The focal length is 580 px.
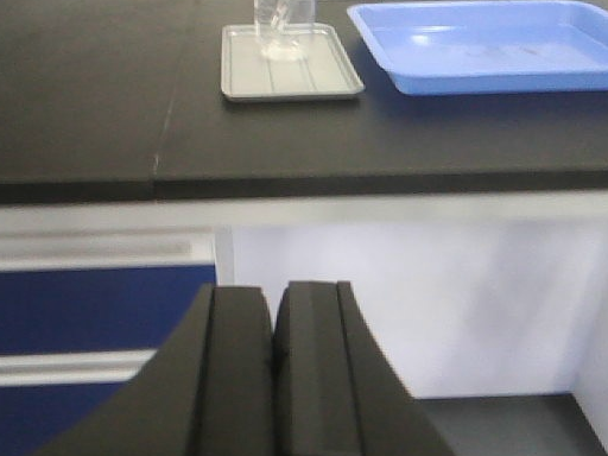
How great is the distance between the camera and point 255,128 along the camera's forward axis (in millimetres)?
524

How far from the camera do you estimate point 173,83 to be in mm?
608

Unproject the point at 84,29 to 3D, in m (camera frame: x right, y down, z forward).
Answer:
(-0.292, -0.265, 0.751)

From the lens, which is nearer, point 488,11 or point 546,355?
point 488,11

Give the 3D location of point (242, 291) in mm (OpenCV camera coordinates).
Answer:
(-12, 13, 119)

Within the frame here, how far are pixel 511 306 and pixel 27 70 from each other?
83.2 centimetres

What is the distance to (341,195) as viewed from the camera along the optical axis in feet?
1.544

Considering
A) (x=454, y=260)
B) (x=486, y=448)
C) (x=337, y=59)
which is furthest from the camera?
(x=486, y=448)

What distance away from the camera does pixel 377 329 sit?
1042 millimetres

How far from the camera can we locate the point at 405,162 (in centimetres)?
47.8

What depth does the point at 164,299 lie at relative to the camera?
0.546m

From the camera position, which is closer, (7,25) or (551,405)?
(7,25)

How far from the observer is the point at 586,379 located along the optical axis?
3.631 feet

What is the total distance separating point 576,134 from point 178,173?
0.354m

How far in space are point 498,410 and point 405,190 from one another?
0.793m

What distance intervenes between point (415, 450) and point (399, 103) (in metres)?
0.526

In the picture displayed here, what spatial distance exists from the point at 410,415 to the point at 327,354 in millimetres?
18

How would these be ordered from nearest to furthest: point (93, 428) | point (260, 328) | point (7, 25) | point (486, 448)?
point (93, 428), point (260, 328), point (7, 25), point (486, 448)

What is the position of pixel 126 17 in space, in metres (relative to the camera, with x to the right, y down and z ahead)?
(-0.252, -0.299, 0.802)

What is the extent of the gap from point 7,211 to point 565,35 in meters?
0.714

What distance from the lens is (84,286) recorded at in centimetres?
53.1

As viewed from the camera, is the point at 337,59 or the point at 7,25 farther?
the point at 7,25

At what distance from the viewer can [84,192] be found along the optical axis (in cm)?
45.6
